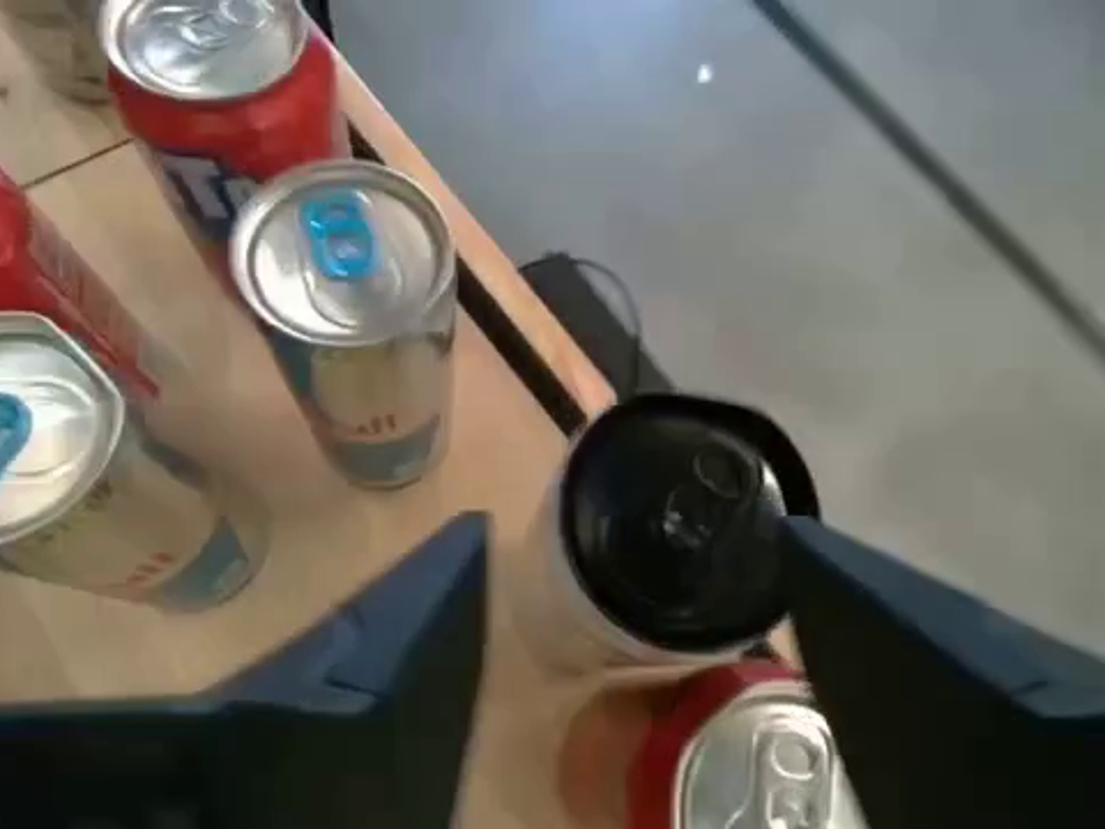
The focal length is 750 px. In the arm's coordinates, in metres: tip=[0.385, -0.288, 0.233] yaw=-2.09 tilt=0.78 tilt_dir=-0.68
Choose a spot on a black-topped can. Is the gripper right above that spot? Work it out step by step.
Black-topped can: at (680, 530)
Where the gripper would land: (610, 594)
Error right in the image ≈ 0.014 m
Error up in the image ≈ 0.012 m
Image right, in the arm's axes = (cos(yaw), sin(yaw)) = (cos(-2.09), sin(-2.09)) = (-0.496, -0.868)
Image up, in the arm's axes = (-sin(yaw), cos(yaw)) = (0.868, -0.496)
Move = error right × image right + error up × image up = 0.014 × (-0.496, -0.868) + 0.012 × (0.868, -0.496) = (0.003, -0.018) m
Target = tip + move = (0.385, -0.288) + (0.003, -0.018) = (0.388, -0.306) m
Distance to move = √(0.003² + (-0.018)²) = 0.018 m
Lined up (within 0.02 m)? 0.018 < 0.02, so yes
